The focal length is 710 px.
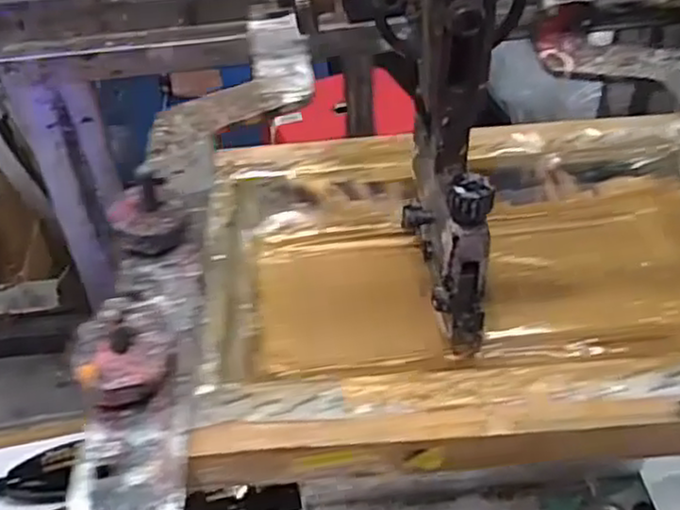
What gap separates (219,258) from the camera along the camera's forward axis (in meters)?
0.29

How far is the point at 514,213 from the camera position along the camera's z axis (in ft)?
1.06

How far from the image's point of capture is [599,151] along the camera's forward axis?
33.3cm

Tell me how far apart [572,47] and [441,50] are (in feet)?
0.64

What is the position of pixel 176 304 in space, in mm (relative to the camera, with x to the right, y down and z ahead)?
(-61, 16, 263)

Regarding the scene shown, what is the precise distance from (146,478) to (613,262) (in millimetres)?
206

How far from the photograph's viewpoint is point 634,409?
23.5cm

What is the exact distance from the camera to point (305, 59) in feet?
1.25

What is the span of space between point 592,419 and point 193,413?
12.6 centimetres

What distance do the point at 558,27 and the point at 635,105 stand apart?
134 millimetres

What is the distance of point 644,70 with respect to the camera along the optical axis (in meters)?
0.36

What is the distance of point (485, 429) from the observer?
235 mm

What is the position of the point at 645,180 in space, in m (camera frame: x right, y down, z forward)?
(0.140, -0.037, 0.332)

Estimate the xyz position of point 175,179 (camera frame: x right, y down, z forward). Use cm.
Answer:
(-7.6, -3.6, 31.7)

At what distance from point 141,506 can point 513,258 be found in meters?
0.18

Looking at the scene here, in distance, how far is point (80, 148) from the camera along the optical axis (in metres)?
0.46

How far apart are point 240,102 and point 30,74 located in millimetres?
125

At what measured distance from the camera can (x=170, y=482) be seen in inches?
8.53
